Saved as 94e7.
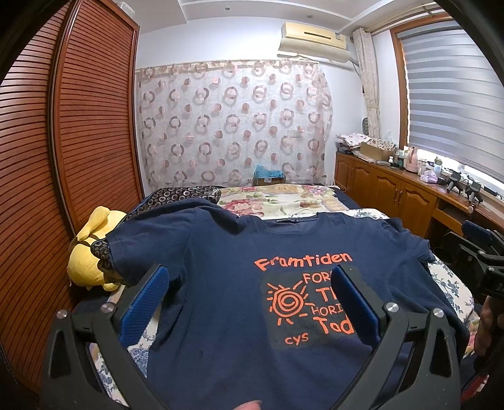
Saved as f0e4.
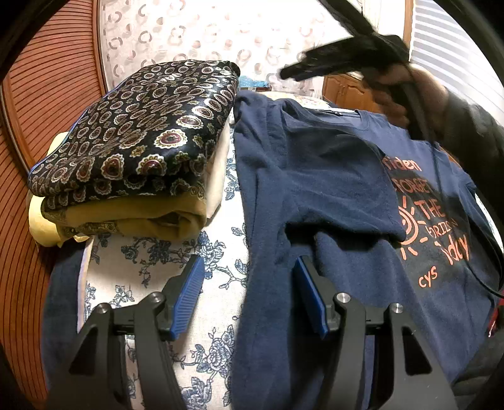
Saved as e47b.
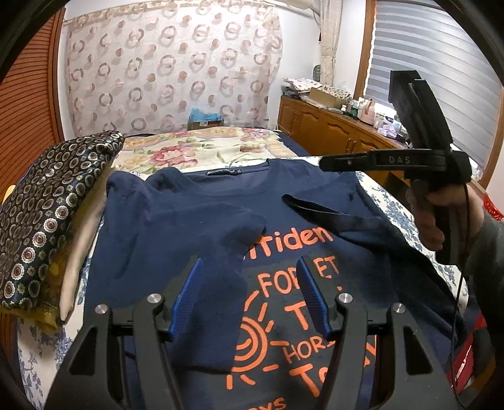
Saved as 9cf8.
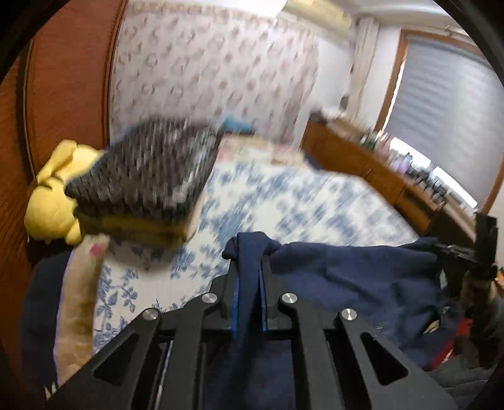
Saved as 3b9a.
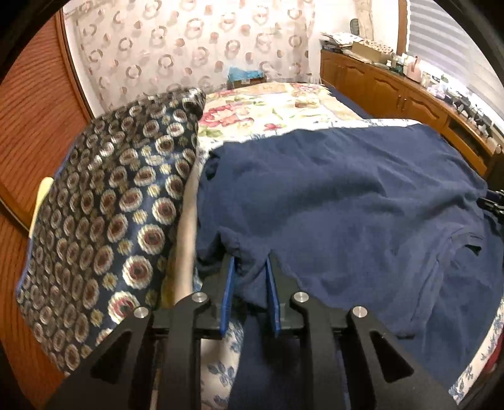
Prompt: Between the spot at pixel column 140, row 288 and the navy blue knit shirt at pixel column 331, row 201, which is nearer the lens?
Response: The spot at pixel column 140, row 288.

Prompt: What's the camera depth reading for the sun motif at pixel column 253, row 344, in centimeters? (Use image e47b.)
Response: Approx. 12.8 cm.

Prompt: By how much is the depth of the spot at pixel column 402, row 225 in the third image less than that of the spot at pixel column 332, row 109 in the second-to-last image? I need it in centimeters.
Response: 162.3 cm.

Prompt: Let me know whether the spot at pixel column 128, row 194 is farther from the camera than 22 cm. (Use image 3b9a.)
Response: No.

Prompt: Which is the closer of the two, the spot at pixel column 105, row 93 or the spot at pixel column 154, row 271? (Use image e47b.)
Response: The spot at pixel column 154, row 271.

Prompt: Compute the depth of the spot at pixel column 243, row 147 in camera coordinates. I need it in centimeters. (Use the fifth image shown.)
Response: Approx. 20.8 cm.

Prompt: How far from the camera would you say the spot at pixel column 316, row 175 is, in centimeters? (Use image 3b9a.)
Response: Approx. 16.9 cm.

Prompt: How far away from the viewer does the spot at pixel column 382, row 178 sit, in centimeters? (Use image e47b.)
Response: Approx. 109.4 cm.

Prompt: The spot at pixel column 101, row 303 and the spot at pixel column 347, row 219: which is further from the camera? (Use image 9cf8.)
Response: The spot at pixel column 347, row 219.

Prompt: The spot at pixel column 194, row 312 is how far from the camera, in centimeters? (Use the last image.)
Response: Approx. 6.7 cm.

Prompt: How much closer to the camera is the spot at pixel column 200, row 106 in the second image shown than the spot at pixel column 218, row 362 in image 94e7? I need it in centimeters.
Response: 5.2 cm.

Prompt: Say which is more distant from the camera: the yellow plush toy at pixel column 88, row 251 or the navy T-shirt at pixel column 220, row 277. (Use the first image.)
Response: The yellow plush toy.

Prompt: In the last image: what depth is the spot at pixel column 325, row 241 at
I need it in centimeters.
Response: Approx. 13.8 cm.

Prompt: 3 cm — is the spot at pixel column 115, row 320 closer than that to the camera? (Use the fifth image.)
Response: No.

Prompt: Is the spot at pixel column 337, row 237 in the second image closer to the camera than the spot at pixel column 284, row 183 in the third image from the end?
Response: Yes.

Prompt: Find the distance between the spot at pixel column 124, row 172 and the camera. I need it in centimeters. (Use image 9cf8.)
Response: Approx. 21.4 cm.

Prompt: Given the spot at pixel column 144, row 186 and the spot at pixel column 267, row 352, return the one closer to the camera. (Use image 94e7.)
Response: The spot at pixel column 267, row 352.

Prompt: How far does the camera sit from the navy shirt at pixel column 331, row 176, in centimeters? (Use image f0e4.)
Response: Approx. 17.7 cm.

